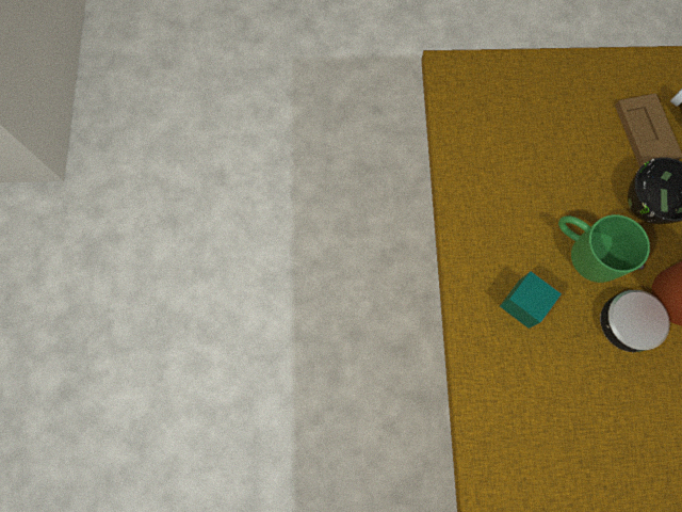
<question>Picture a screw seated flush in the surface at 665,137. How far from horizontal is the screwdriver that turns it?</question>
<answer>90°</answer>
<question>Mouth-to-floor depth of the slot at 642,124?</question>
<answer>0.6 centimetres</answer>
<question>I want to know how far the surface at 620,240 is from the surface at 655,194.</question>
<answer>10.6 centimetres</answer>
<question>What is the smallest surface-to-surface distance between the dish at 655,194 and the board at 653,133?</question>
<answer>1.0 centimetres</answer>
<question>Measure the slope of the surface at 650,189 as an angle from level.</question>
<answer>0°</answer>
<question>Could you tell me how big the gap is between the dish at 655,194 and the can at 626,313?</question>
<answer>11.1 centimetres</answer>
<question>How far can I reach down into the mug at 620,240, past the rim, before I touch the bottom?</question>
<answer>6.4 centimetres</answer>
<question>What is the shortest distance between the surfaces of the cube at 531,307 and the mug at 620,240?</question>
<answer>6.4 centimetres</answer>
